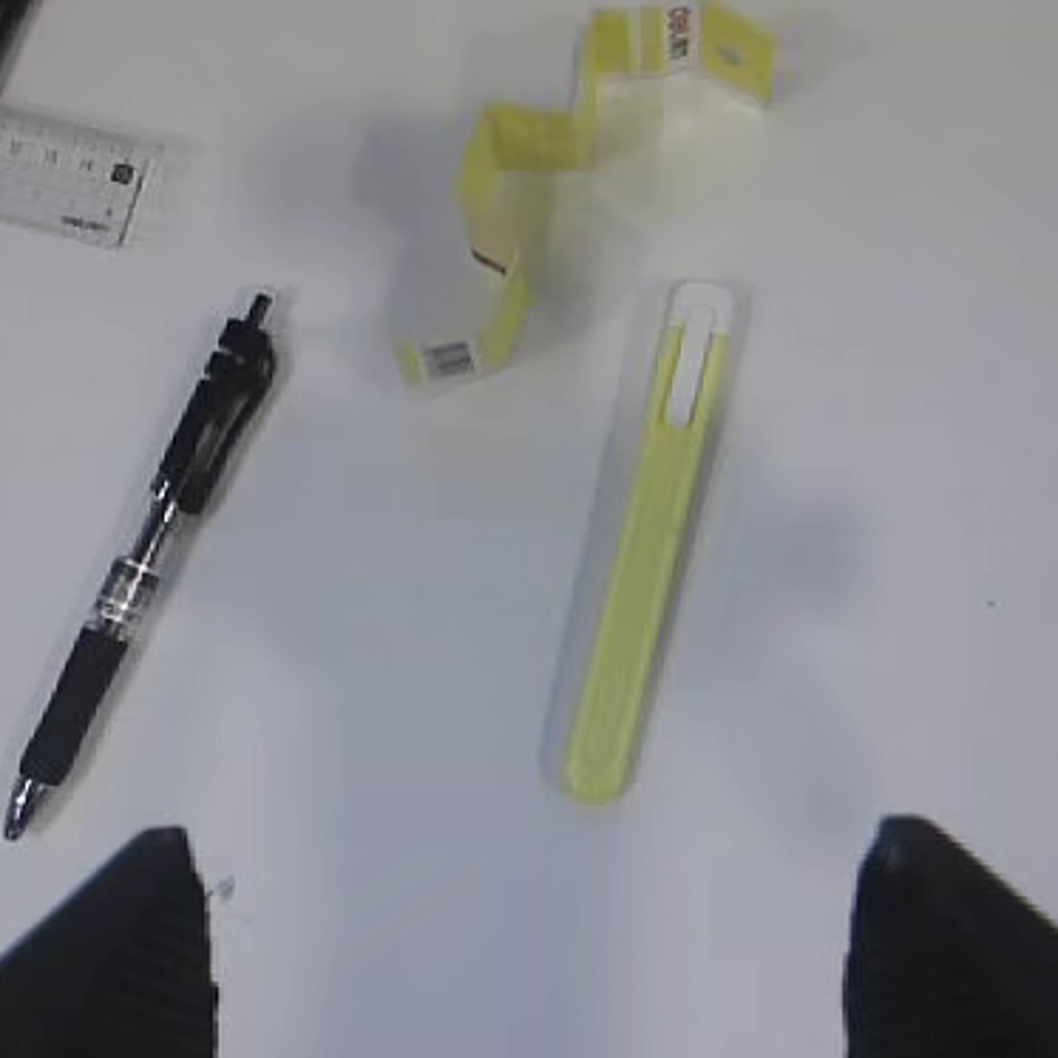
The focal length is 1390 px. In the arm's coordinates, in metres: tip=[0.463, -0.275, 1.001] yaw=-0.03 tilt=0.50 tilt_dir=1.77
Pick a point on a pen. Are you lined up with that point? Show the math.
Pen: at (239, 375)
Where the gripper would land: (609, 725)
Offset right in the image ≈ -0.092 m
Offset up in the image ≈ 0.087 m
Image right, in the arm's axes = (cos(yaw), sin(yaw)) = (cos(-0.03), sin(-0.03)) = (1.000, -0.030)
Image up, in the arm's axes = (-sin(yaw), cos(yaw)) = (0.030, 1.000)
Move = offset right × image right + offset up × image up = -0.092 × (1.000, -0.030) + 0.087 × (0.030, 1.000) = (-0.089, 0.090) m
Target = tip + move = (0.463, -0.275) + (-0.089, 0.090) = (0.374, -0.185) m
Distance to move = √((-0.089)² + 0.090²) = 0.127 m
Lined up (within 0.02 m)? 0.127 ≥ 0.02, so no
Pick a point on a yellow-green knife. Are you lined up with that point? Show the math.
Yellow-green knife: at (693, 347)
Where the gripper would land: (609, 725)
Offset right in the image ≈ 0.020 m
Offset up in the image ≈ 0.090 m
Image right, in the arm's axes = (cos(yaw), sin(yaw)) = (cos(-0.03), sin(-0.03)) = (1.000, -0.030)
Image up, in the arm's axes = (-sin(yaw), cos(yaw)) = (0.030, 1.000)
Move = offset right × image right + offset up × image up = 0.020 × (1.000, -0.030) + 0.090 × (0.030, 1.000) = (0.023, 0.089) m
Target = tip + move = (0.463, -0.275) + (0.023, 0.089) = (0.486, -0.186) m
Distance to move = √(0.023² + 0.089²) = 0.092 m
Lined up (within 0.02 m)? 0.092 ≥ 0.02, so no
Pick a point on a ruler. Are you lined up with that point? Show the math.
Ruler: at (38, 171)
Where the gripper would land: (609, 725)
Offset right in the image ≈ -0.147 m
Offset up in the image ≈ 0.143 m
Image right, in the arm's axes = (cos(yaw), sin(yaw)) = (cos(-0.03), sin(-0.03)) = (1.000, -0.030)
Image up, in the arm's axes = (-sin(yaw), cos(yaw)) = (0.030, 1.000)
Move = offset right × image right + offset up × image up = -0.147 × (1.000, -0.030) + 0.143 × (0.030, 1.000) = (-0.143, 0.147) m
Target = tip + move = (0.463, -0.275) + (-0.143, 0.147) = (0.320, -0.128) m
Distance to move = √((-0.143)² + 0.147²) = 0.205 m
Lined up (within 0.02 m)? 0.205 ≥ 0.02, so no
